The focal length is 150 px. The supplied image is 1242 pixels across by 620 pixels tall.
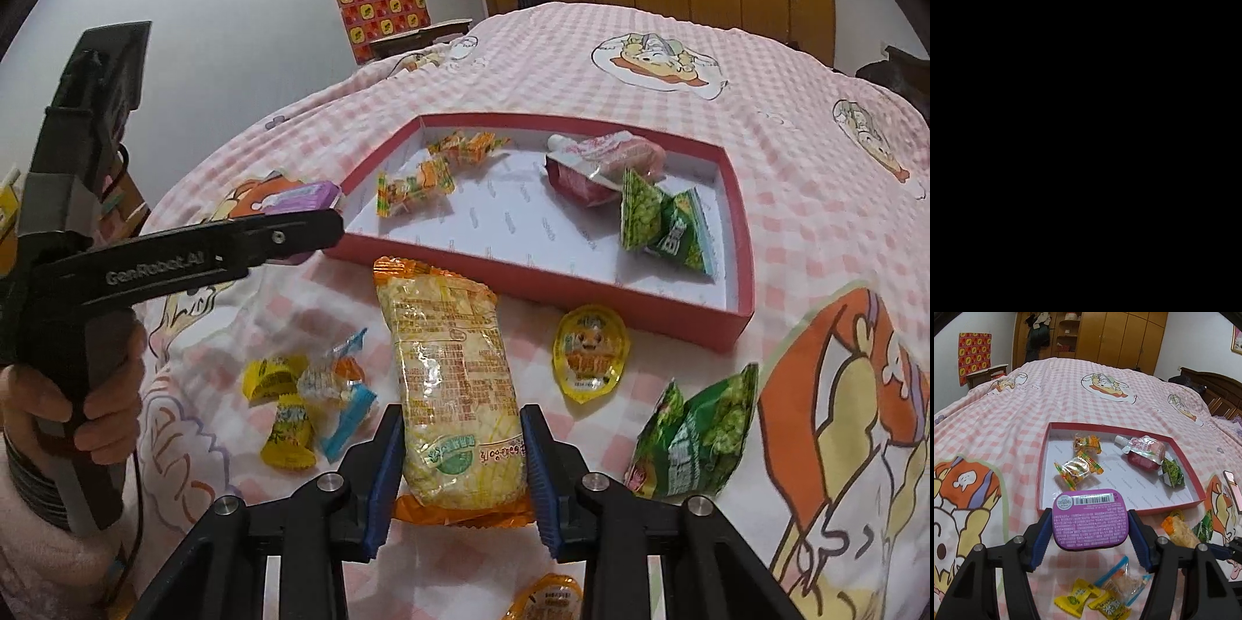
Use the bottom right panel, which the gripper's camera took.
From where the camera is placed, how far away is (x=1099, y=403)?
1.570 feet

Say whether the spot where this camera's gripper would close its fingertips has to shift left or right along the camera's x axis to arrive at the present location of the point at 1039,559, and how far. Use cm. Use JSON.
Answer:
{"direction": "left", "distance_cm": 3.0}

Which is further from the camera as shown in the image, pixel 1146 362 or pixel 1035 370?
pixel 1146 362

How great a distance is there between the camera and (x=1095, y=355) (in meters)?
2.12

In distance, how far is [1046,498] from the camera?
7.20 inches

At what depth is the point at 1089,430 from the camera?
0.27m

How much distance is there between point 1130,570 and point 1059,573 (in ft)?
0.28

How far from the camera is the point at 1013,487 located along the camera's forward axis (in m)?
0.17

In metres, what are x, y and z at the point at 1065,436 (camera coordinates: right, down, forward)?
(-0.042, -0.057, 0.270)

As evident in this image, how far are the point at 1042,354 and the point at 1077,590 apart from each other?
138.78 inches

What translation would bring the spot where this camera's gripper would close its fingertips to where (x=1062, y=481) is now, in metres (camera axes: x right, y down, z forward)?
(-0.036, -0.020, 0.077)

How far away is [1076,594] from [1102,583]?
0.110 ft

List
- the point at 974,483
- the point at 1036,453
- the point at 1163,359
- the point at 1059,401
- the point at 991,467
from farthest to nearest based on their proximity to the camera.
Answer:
1. the point at 1163,359
2. the point at 1059,401
3. the point at 1036,453
4. the point at 991,467
5. the point at 974,483

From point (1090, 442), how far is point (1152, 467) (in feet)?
0.38

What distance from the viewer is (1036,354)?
7.501ft

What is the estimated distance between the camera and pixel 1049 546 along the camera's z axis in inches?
5.78

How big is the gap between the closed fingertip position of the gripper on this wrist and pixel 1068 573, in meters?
0.08

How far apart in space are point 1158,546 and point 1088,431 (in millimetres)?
239

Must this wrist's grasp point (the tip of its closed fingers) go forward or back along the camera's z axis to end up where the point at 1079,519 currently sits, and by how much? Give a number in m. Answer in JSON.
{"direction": "back", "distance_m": 0.030}

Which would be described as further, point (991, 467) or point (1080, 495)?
point (991, 467)

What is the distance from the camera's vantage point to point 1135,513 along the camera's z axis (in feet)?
0.34

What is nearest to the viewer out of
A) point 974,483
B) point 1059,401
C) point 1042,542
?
point 1042,542

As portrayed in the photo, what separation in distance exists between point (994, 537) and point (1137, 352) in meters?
3.18

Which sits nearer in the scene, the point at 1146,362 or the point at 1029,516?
the point at 1029,516

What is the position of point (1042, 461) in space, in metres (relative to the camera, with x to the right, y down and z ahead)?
(-0.064, -0.006, 0.196)

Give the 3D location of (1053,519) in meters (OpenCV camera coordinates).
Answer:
(-0.026, 0.038, 0.099)

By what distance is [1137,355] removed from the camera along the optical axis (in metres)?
2.10
